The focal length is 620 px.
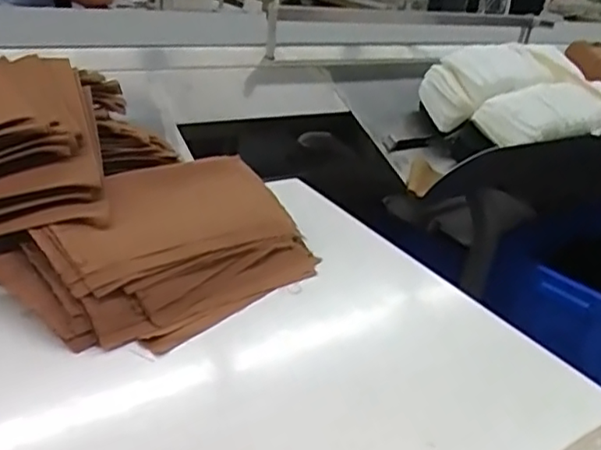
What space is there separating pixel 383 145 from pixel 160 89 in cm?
38.4

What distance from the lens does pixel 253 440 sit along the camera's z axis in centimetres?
48.5

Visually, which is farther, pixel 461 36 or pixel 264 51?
pixel 461 36

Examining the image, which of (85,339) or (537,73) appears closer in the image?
(85,339)

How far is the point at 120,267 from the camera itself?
0.461 metres

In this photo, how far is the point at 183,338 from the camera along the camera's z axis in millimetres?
462

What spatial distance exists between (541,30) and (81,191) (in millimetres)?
1314

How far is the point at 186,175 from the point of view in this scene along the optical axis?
0.572 m

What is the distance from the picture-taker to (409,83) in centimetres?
118.3

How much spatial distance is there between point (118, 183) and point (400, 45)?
91.5 centimetres

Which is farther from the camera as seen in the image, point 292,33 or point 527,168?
point 527,168

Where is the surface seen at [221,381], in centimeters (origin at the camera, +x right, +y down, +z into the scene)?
(-6.1, 12.1, 47.3)

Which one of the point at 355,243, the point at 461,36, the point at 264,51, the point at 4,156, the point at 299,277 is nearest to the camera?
the point at 4,156

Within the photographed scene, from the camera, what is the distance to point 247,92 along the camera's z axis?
109.2cm

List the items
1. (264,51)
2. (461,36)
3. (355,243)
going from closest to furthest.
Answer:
(355,243) → (264,51) → (461,36)

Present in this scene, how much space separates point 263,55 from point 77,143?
0.644 metres

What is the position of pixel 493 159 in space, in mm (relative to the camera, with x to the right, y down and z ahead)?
(316, -107, 1022)

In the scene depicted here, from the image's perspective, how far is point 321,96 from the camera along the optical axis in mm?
1069

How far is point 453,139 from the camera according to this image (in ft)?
3.642

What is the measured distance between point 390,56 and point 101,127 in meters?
0.814

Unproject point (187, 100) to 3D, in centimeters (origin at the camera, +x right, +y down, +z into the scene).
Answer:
(-17.4, -19.3, 94.7)

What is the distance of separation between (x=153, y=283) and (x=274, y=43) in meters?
0.726

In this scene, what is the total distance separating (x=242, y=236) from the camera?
53.9 cm
